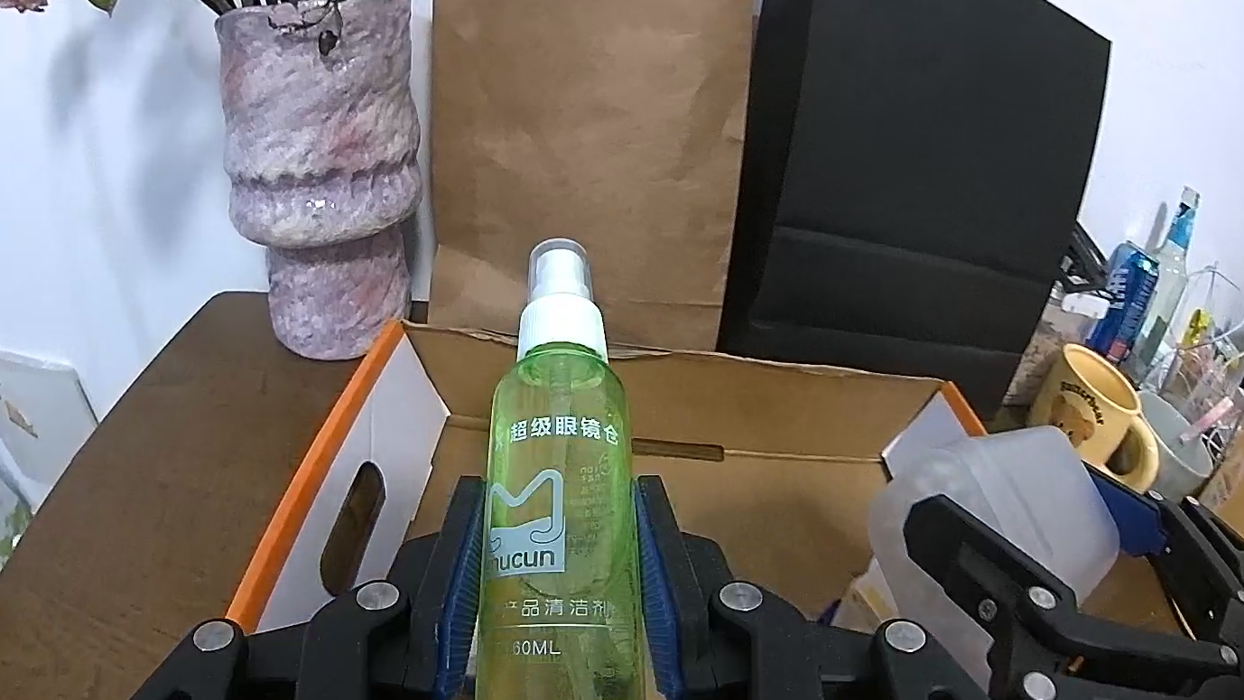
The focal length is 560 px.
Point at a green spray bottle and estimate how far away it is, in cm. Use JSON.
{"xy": [559, 623], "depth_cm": 8.4}
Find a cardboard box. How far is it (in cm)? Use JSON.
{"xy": [769, 460], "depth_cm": 31.2}
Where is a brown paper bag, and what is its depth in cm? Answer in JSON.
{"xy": [589, 93], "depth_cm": 30.8}
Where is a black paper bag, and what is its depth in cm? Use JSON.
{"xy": [950, 97], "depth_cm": 24.2}
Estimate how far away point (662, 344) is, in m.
0.370
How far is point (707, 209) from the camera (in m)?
0.332
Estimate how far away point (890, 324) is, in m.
0.321
